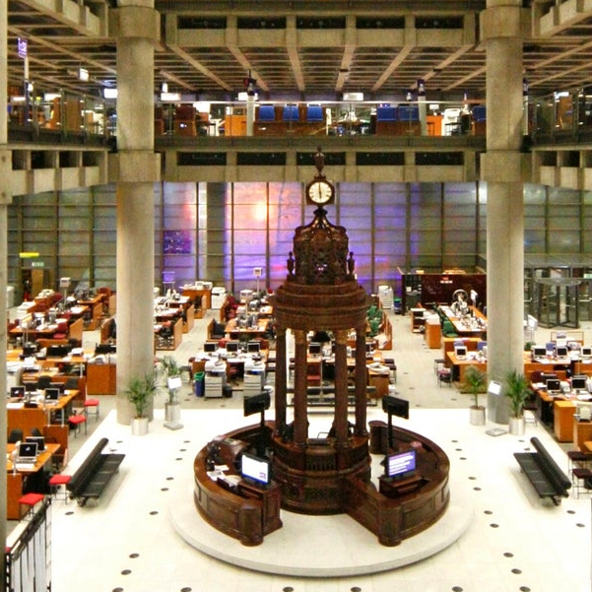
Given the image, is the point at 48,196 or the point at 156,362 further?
the point at 48,196

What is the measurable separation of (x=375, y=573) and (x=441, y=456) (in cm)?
371

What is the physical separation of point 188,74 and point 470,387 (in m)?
25.2

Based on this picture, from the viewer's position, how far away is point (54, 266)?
4270 cm

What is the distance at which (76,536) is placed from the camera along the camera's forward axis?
1486cm

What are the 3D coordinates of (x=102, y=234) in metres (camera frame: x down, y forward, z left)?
(-2.93, 43.22, 9.46)

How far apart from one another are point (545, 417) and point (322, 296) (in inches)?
378

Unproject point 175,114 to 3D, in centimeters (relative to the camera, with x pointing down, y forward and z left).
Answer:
(-575, 2826, 382)

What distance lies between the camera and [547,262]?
139 feet

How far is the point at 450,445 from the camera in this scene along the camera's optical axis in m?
19.7

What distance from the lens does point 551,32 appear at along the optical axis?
20651mm

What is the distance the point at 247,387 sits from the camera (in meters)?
26.2

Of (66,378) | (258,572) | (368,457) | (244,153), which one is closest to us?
(258,572)

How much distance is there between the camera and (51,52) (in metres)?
25.8

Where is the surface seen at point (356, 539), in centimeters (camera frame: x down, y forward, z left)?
(404, 1416, -100)

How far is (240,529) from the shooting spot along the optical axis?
14.1 meters

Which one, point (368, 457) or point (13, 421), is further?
point (13, 421)

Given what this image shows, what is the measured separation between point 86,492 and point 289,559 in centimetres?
478

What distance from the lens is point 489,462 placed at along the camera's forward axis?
727 inches

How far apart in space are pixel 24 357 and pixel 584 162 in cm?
1767

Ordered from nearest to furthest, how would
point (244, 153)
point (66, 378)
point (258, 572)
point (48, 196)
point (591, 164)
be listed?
point (258, 572), point (591, 164), point (66, 378), point (244, 153), point (48, 196)

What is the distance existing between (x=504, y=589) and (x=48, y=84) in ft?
80.4

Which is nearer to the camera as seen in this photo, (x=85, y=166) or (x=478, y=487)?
(x=478, y=487)
